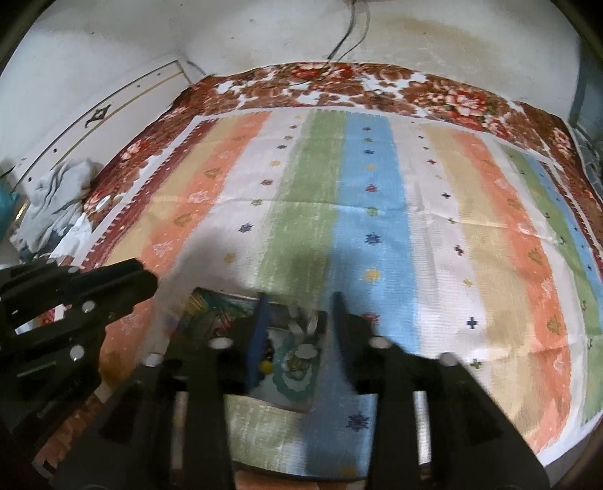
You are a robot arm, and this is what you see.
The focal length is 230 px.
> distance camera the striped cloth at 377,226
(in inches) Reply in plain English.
13.0 inches or so.
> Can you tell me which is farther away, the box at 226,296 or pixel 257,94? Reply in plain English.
My answer is pixel 257,94.
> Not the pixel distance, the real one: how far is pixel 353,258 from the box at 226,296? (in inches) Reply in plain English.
approx 6.6 inches
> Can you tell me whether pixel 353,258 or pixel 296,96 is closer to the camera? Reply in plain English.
I'd say pixel 353,258.
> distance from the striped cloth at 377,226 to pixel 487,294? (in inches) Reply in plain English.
Roughly 7.8 inches in a straight line.
